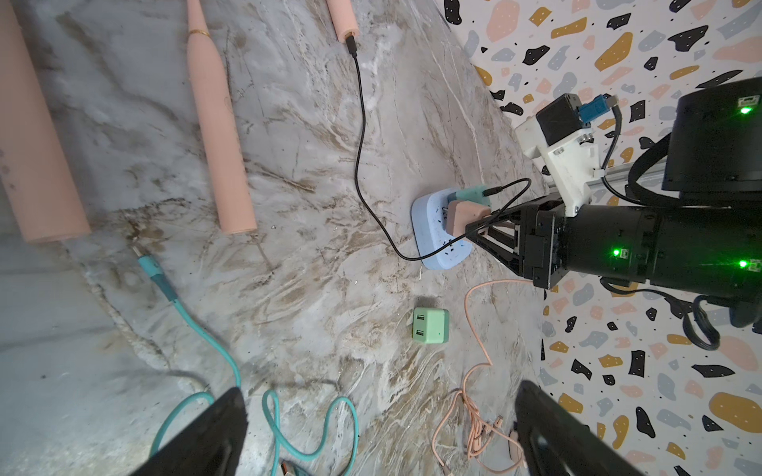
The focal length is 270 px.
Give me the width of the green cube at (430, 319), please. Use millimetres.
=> 48 mm
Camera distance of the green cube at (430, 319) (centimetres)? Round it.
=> 33 cm
